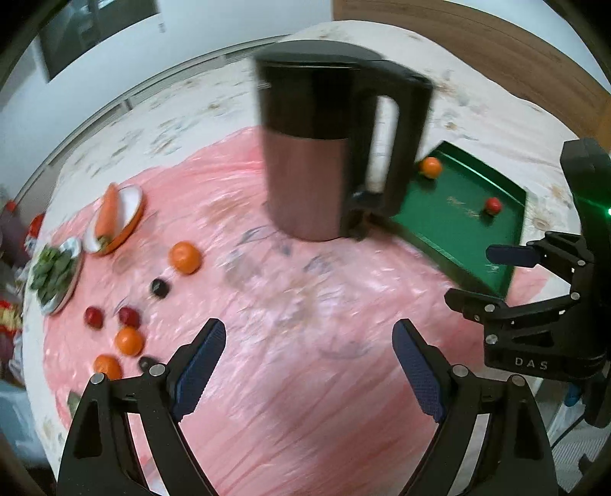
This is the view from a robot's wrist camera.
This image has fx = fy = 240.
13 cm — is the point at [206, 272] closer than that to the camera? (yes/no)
no

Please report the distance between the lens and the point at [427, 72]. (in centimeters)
52.1 cm

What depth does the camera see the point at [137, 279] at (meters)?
0.286 m

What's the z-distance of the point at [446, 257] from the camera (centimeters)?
24.7 cm

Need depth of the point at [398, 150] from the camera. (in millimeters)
162 mm

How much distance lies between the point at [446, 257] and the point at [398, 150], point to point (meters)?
0.154 m

